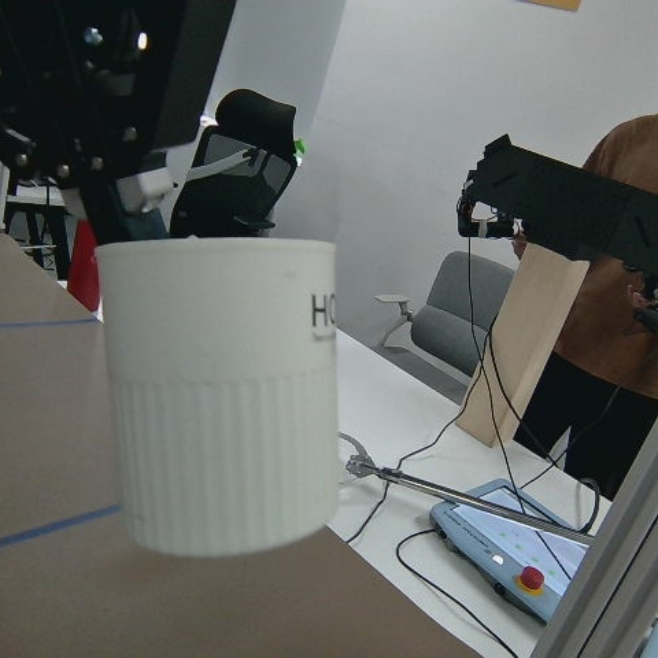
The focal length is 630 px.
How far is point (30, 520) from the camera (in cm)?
57.2
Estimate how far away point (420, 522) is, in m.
0.938
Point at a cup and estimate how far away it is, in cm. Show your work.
Location: (221, 322)
Endpoints: (215, 238), (221, 555)
Size in the image = √((221 − 215)² + (555 − 238)²) = 317 px
Real size ≈ 10.9 cm
Depth = focal length × real size ÷ size in the image = 630 × 10.9 ÷ 317 = 21.7 cm
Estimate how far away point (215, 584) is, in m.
0.572
